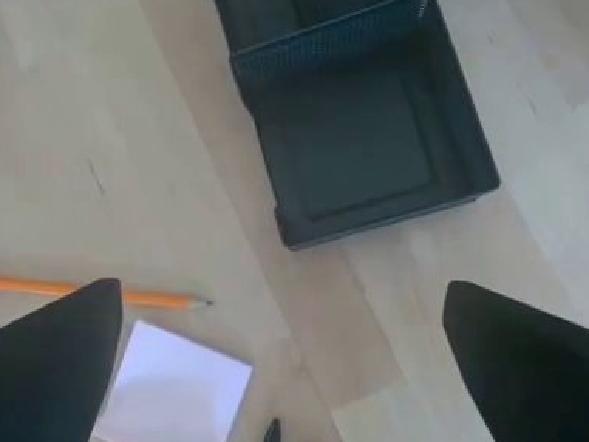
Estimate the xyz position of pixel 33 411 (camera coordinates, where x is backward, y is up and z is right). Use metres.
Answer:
(-0.069, -0.028, -0.039)

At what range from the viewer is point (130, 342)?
0.963 ft

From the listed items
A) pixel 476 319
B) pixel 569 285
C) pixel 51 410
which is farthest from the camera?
pixel 569 285

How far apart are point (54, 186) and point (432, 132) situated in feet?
0.78

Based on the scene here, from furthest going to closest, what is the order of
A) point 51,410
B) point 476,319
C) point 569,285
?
point 569,285
point 476,319
point 51,410

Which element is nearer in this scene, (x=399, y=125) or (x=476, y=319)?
(x=476, y=319)

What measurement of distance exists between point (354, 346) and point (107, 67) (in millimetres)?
236

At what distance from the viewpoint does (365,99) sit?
0.30 m

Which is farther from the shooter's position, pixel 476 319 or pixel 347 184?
pixel 347 184

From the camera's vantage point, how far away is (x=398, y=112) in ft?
0.97

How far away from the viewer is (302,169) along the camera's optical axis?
0.967 feet

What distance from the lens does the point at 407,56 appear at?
29.4cm

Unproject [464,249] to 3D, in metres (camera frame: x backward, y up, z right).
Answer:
(-0.285, -0.016, 0.092)

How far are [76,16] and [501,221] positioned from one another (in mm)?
297

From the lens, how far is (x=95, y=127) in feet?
1.04

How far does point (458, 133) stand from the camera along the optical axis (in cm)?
27.7

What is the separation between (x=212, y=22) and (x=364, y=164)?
13.2cm

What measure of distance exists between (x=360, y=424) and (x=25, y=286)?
22.6cm

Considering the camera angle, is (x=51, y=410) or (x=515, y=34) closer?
(x=51, y=410)

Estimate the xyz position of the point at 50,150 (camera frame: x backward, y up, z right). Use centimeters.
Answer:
(-31.9, 4.7, -16.4)

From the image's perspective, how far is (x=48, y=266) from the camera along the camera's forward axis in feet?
1.02

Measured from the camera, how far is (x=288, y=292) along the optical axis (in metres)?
0.29

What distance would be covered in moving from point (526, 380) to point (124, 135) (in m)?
0.28
